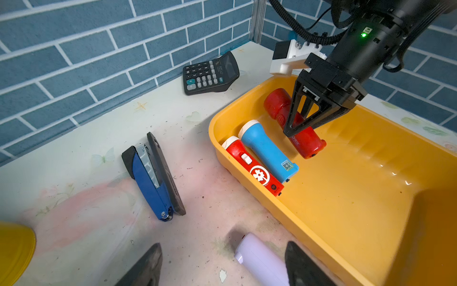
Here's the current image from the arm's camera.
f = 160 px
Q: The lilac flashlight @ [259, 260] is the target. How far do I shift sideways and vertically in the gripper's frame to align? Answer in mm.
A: Right by 43 mm, down by 104 mm.
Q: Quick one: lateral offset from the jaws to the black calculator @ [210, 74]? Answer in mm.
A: Left by 34 mm.
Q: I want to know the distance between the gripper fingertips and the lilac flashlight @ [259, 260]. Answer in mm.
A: 125 mm.
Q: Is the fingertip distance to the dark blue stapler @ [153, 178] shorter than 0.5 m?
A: Yes.
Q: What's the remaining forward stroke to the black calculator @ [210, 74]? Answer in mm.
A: 393 mm.
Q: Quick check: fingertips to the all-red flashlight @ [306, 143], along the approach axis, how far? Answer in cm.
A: 17.6 cm.
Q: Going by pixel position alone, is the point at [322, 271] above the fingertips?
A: No.
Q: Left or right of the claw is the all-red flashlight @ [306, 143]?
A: Right.
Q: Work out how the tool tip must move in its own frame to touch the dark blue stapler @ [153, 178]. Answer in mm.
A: Left by 111 mm, down by 60 mm, forward by 147 mm.
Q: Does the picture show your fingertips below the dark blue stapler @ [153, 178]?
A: Yes.
